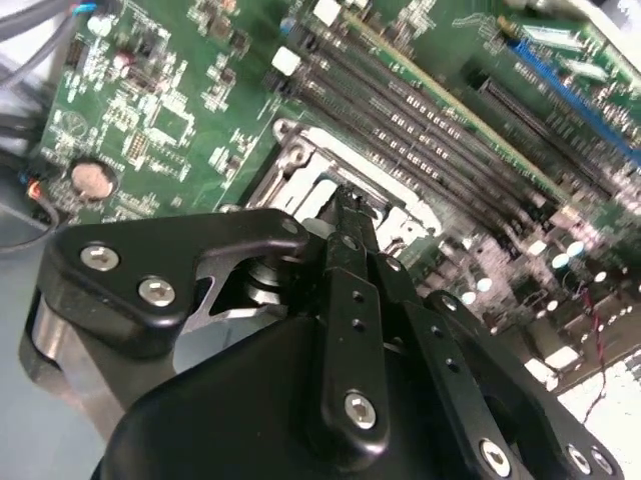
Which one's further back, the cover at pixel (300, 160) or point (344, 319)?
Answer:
The cover at pixel (300, 160) is further away.
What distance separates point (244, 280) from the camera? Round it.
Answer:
Maybe 11 centimeters.
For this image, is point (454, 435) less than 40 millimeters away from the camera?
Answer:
no
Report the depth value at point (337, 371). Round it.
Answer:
About 7 centimeters.
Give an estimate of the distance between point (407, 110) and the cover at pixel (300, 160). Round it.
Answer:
They're about 5 centimeters apart.
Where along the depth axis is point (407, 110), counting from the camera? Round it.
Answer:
18 centimeters or so.
